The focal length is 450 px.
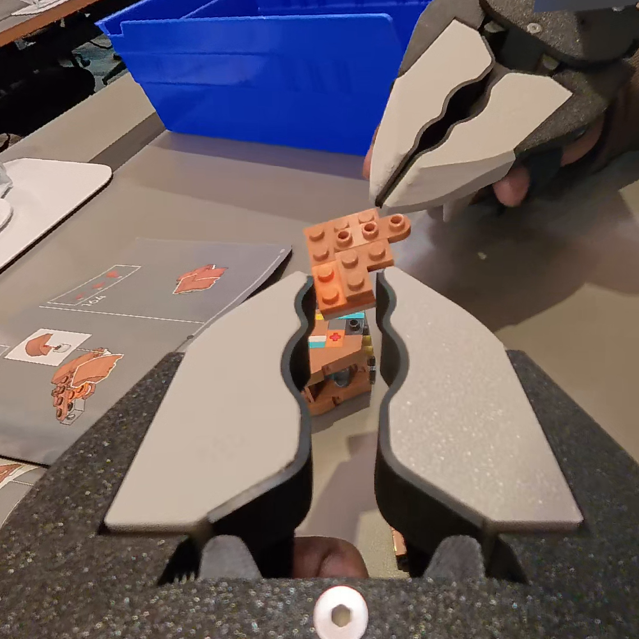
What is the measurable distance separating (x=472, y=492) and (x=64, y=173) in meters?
0.486

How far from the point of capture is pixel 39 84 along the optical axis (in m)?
1.907

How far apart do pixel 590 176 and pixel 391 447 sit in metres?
0.290

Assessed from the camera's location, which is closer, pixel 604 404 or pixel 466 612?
pixel 466 612

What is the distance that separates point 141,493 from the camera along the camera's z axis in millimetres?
70

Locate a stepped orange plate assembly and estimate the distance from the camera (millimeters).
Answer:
(352, 257), 126 millimeters

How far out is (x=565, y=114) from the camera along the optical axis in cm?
17.5

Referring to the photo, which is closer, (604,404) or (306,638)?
(306,638)

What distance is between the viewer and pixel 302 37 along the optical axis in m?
0.297

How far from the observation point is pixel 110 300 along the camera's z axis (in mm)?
268

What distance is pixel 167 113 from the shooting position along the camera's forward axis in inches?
17.40

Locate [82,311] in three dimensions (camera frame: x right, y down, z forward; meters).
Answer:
(-0.129, -0.006, 0.258)

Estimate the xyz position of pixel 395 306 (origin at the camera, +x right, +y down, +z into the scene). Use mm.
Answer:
(19, -4, 109)

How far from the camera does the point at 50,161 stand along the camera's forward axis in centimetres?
46.6

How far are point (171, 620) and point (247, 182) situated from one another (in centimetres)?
35.1

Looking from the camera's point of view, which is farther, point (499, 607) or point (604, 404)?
point (604, 404)

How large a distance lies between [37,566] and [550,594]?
65mm

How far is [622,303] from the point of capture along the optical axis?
0.705 feet
